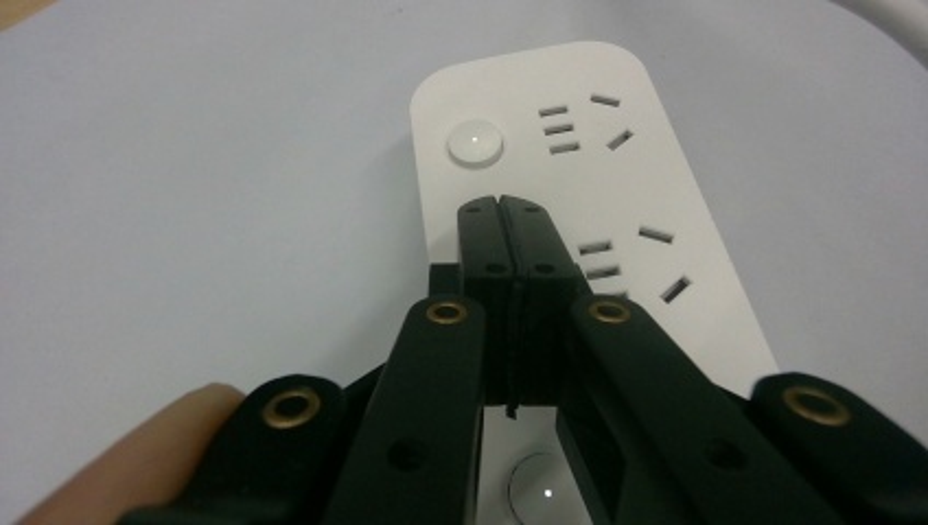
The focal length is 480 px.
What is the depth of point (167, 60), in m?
0.209
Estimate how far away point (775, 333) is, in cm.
13.0
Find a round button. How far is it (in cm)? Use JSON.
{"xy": [473, 143], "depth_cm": 13.1}
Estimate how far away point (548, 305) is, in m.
0.083
